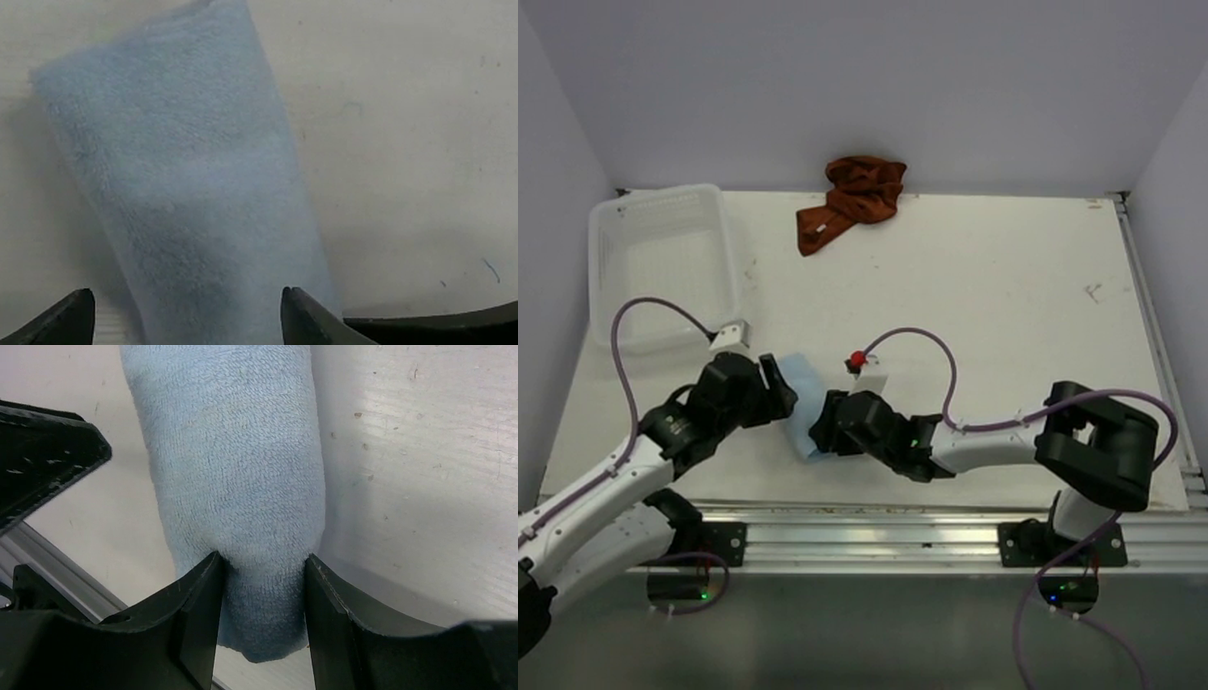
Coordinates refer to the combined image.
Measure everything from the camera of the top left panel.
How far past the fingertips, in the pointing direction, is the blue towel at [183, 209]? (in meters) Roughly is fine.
About 0.03m
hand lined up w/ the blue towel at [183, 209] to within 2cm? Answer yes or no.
Yes
